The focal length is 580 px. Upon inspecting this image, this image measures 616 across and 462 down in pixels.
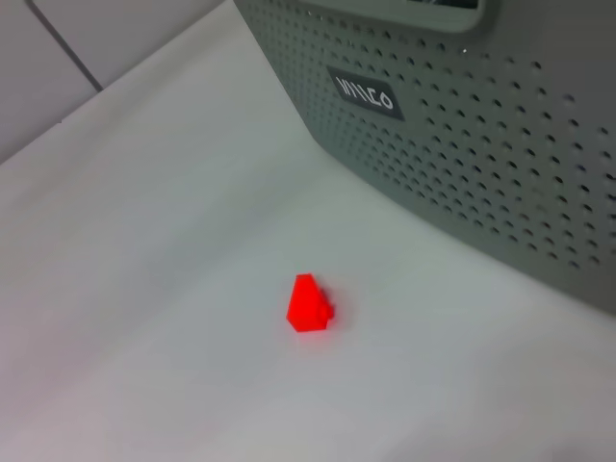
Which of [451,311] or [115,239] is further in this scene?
[115,239]

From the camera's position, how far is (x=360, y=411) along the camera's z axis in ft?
0.937

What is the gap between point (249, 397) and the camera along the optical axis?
0.320 metres

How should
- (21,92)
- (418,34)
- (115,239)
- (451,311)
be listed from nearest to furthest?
(418,34), (451,311), (115,239), (21,92)

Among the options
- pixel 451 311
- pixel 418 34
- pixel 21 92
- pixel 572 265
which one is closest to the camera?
pixel 418 34

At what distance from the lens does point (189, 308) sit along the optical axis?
0.390 metres

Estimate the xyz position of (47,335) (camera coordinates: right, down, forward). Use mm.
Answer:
(-200, 76, 441)

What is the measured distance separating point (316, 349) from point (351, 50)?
159mm

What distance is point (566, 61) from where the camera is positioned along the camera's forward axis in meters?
0.168

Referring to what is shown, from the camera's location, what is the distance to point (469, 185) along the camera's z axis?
10.28 inches

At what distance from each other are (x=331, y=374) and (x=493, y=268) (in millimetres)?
101

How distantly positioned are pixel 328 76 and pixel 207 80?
34.0 centimetres

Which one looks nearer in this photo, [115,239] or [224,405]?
[224,405]

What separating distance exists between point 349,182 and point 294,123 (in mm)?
107

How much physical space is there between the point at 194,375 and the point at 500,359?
0.177 metres

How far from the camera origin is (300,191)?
419mm

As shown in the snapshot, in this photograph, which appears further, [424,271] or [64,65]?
[64,65]

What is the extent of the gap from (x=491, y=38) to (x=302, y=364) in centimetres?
20.0

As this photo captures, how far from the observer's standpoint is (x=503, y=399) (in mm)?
259

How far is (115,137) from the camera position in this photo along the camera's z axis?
619 millimetres

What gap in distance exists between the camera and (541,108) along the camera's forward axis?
0.190m

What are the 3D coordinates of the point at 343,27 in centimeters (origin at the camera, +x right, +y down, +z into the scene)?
(1.2, -8.8, 25.1)

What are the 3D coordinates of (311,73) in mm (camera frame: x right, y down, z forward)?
(-1, -89, 323)
